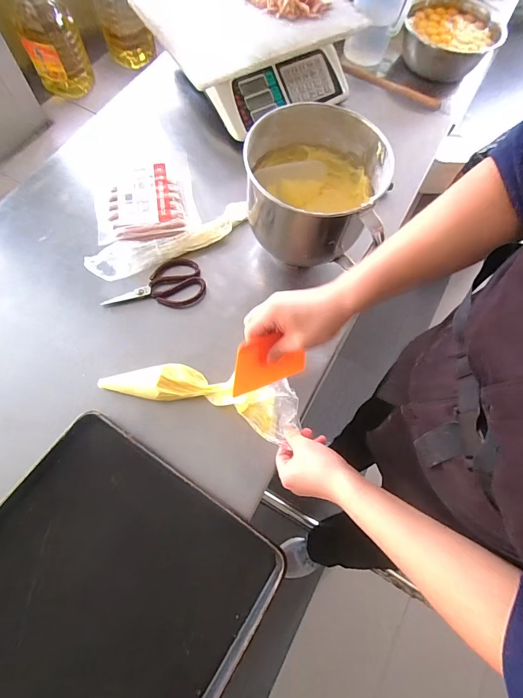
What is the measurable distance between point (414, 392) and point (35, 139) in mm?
2423

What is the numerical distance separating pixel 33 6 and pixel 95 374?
2.29 m

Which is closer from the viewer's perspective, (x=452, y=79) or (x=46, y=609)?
(x=46, y=609)

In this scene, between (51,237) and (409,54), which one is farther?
(409,54)

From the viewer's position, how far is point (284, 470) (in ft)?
1.66

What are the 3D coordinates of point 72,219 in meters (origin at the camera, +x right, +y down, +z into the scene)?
(-0.393, -0.269, 0.718)

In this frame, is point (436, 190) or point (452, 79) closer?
point (452, 79)

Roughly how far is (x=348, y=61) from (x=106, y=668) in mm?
1476

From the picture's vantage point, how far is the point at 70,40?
6.443 feet

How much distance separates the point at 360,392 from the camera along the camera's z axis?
4.377 feet

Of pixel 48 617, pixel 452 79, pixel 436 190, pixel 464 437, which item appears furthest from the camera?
pixel 436 190

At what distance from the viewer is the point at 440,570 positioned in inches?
13.42

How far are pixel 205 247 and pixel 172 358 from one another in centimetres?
23.7

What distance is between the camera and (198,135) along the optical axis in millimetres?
847

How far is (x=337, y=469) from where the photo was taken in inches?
17.70

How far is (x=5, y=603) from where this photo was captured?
48.7cm

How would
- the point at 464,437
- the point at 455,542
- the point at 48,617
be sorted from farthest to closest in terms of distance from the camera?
1. the point at 48,617
2. the point at 455,542
3. the point at 464,437

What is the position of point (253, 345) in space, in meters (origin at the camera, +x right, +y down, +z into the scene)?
(-0.010, -0.004, 0.457)

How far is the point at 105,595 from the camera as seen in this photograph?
0.52 metres

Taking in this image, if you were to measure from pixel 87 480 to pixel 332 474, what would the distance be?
395 millimetres

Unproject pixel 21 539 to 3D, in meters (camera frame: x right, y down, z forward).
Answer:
(-0.362, 0.286, 0.520)

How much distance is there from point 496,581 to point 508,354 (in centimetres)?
23.3

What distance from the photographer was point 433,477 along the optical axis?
394 mm
